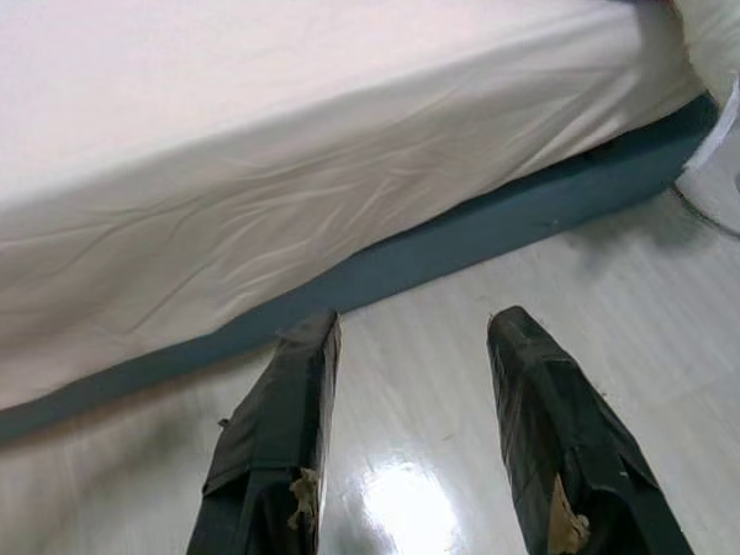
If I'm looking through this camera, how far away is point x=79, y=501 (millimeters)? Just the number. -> 689
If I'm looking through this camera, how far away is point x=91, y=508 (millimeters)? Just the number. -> 685
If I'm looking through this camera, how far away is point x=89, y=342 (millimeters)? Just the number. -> 545
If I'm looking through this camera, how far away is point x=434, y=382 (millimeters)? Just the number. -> 757
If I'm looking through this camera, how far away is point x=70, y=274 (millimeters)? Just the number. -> 465
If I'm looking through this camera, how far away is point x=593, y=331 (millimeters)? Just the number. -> 802
